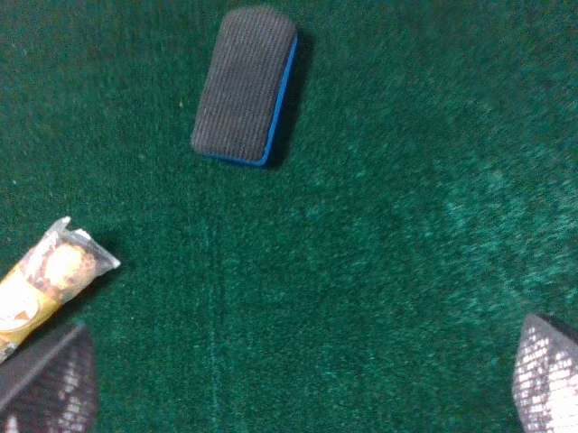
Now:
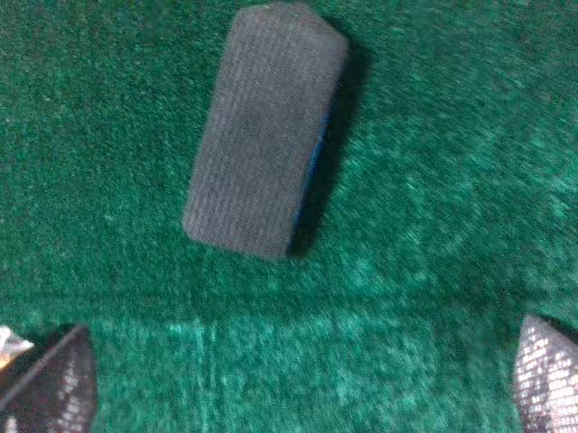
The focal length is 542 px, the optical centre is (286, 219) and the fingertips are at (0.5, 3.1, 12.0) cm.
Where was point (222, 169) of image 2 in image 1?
[217, 100]
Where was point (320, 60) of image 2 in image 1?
[278, 33]
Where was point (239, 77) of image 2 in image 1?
[227, 45]
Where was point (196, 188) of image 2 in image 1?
[200, 116]
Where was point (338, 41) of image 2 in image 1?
[290, 22]
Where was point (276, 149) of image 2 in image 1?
[253, 85]
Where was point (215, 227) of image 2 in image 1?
[213, 139]
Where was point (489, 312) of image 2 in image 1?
[412, 192]
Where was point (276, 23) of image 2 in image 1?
[250, 15]
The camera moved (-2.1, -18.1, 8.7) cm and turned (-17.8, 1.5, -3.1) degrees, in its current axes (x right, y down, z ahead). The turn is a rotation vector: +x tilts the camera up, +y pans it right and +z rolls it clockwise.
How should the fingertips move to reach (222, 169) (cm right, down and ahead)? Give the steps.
Match in image 1: (217, 100)
Lens distortion: small
With the camera's turn undone = (217, 100) rotated by (17.8, -1.5, 3.1) degrees = (205, -102)
Parallax in y = -102 - 169 = -271 px
Pixels from centre = -102 - 219 = -321 px
Depth = (focal length · move down - pixels from centre · move ahead) / parallax = (542 · (-18.1) - (-321) · 8.7) / (-271) = (-9810.2 - (-2792.7)) / (-271) = -7017.5 / (-271) = 25.9 cm
Right of the camera = (x - centre x) · depth / focal length = (222 - 286) · 25.9 / 542 = -3.1 cm
Down from the camera = (y - centre y) · depth / focal length = (169 - 219) · 25.9 / 542 = -2.4 cm
From the fingertips = (right, down, depth) - fingertips = (-3.1, -2.4, 25.9) - (0.5, 3.1, 12.0) = (-3.6, -5.5, 13.9) cm
If I closed now, would that point be between the fingertips? no
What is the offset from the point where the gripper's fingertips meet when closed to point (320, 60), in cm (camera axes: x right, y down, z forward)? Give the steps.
Match in image 1: (278, 33)
Lens distortion: small
With the camera's turn undone = (278, 33) rotated by (17.8, -1.5, 3.1) degrees = (278, -186)
Parallax in y = -186 - 60 = -246 px
Pixels from centre = -186 - 219 = -405 px
Depth = (focal length · move down - pixels from centre · move ahead) / parallax = (542 · (-18.1) - (-405) · 8.7) / (-246) = (-9810.2 - (-3523.5)) / (-246) = -6286.7 / (-246) = 25.6 cm
Right of the camera = (x - centre x) · depth / focal length = (320 - 286) · 25.6 / 542 = 1.6 cm
Down from the camera = (y - centre y) · depth / focal length = (60 - 219) · 25.6 / 542 = -7.5 cm
From the fingertips = (right, down, depth) - fingertips = (1.6, -7.5, 25.6) - (0.5, 3.1, 12.0) = (1.1, -10.6, 13.6) cm
If I closed now, would that point be between the fingertips? no
